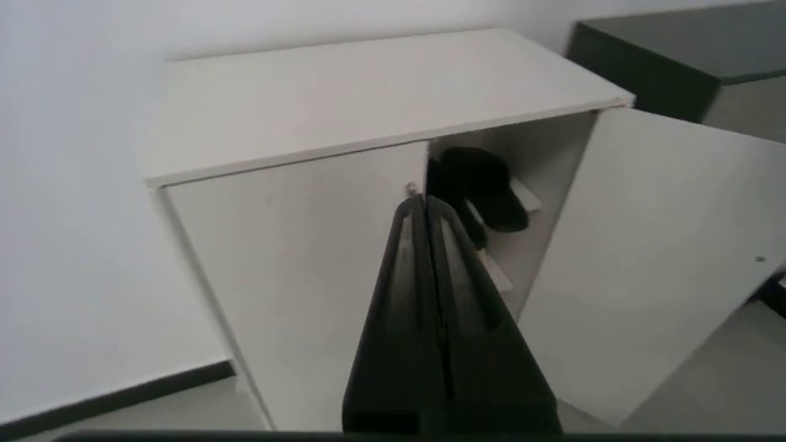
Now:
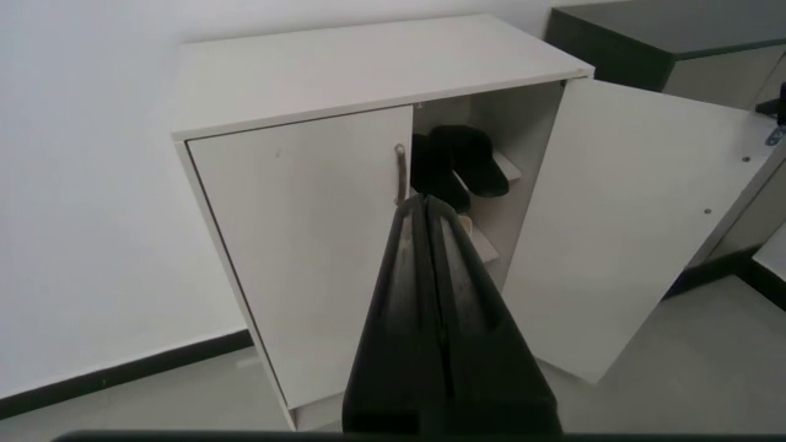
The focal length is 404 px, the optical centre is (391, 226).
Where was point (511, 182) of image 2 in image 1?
[530, 213]
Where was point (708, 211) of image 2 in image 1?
[760, 259]
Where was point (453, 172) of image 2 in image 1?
[467, 202]
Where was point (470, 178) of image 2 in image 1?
[486, 209]
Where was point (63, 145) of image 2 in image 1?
[46, 169]
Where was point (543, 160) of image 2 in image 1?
[568, 193]
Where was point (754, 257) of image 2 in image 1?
[780, 282]
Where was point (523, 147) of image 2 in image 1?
[545, 175]
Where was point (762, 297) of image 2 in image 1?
out of view
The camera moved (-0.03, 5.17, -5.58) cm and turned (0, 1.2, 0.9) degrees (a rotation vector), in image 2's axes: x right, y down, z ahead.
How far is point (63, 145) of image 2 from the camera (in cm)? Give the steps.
Same point in image 1: (46, 169)
Lens distortion: small
Without the rotation = (46, 169) rotated by (0, -1.2, -0.9) degrees = (30, 174)
Shift in x = 30 - 63 = -33 px
Pixels from centre = 30 - 391 = -361 px
Depth = (focal length * move right - pixels from centre * move ahead) / shift = (404 * (-0.03) - (-361) * (-5.58)) / (-33) = (-12.12 - 2014.38) / (-33) = -2026.5 / (-33) = 61.4 cm
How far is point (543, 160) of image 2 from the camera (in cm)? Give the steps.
Same point in image 1: (568, 193)
Lens distortion: small
Without the rotation = (568, 193) rotated by (0, -1.2, -0.9) degrees = (557, 191)
Shift in y = 191 - 160 = 31 px
Pixels from centre = 191 - 226 = -35 px
Depth = (focal length * move down - pixels from centre * move ahead) / shift = (404 * 5.17 - (-35) * (-5.58)) / 31 = (2088.68 - 195.3) / 31 = 1893.38 / 31 = 61.1 cm
